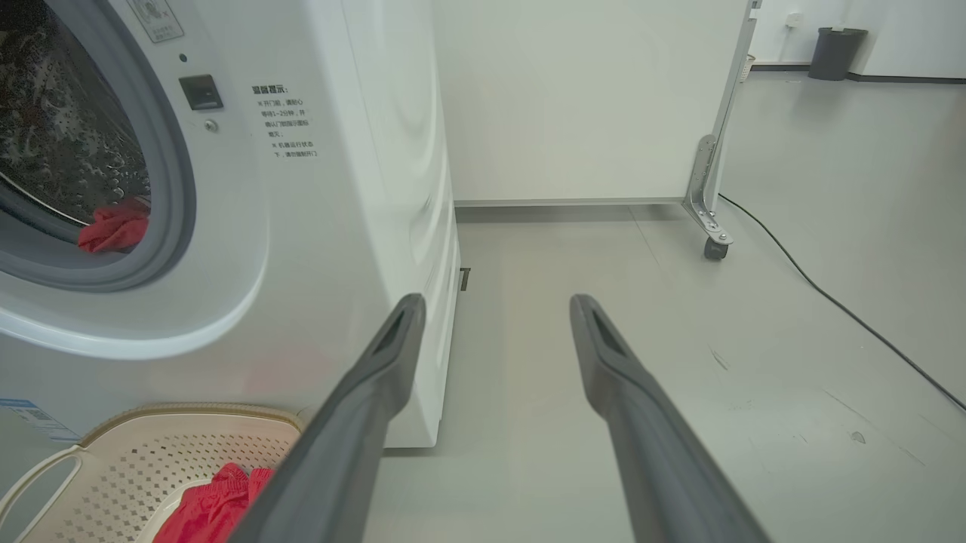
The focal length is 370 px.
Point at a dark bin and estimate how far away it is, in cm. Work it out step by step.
Pixel: (835, 53)
Opposite edges: (815, 48), (854, 58)
Span in the image = sqrt((854 - 815)^2 + (58 - 48)^2) = 40 px
Real span: about 27.2 cm
Depth = focal length * real span / span in the image = 370 * 27.2 / 40 = 251.6 cm
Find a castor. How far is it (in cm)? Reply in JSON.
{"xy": [713, 246], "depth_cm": 80.7}
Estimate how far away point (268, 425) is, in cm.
41.9
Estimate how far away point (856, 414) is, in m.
0.513
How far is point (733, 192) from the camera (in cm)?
109.1
